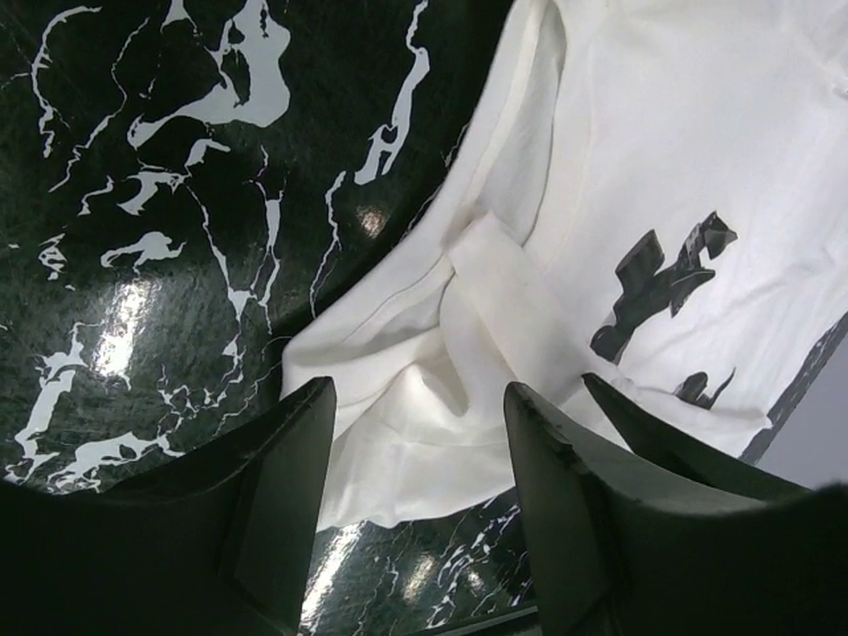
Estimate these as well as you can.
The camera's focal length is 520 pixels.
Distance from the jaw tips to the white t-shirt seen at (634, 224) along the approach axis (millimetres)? 158
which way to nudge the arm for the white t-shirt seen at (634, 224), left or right right
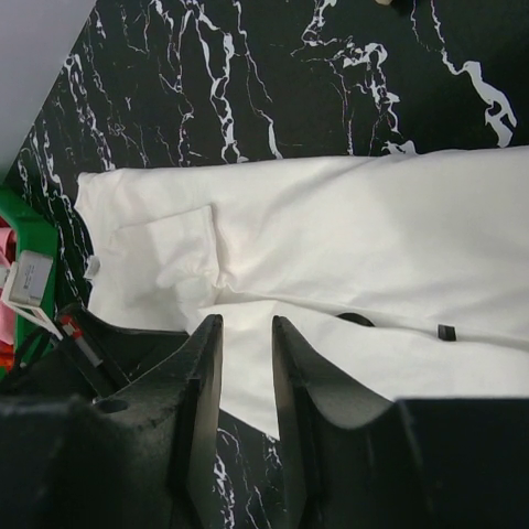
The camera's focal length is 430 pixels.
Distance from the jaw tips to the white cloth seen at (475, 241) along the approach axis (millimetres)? 86
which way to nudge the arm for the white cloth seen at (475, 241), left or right right
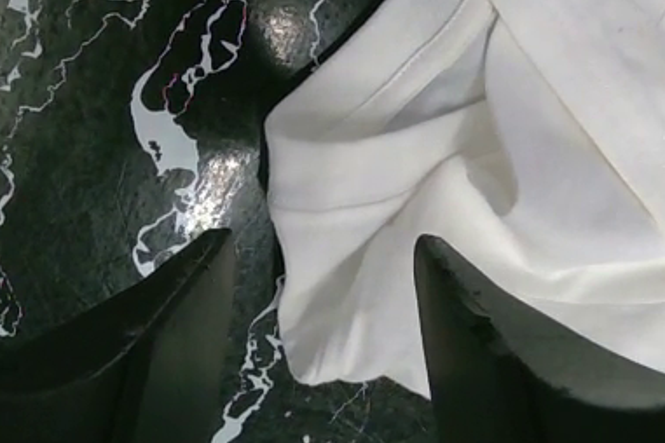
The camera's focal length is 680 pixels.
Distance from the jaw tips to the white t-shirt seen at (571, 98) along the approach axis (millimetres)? 72
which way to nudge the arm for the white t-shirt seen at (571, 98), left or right right
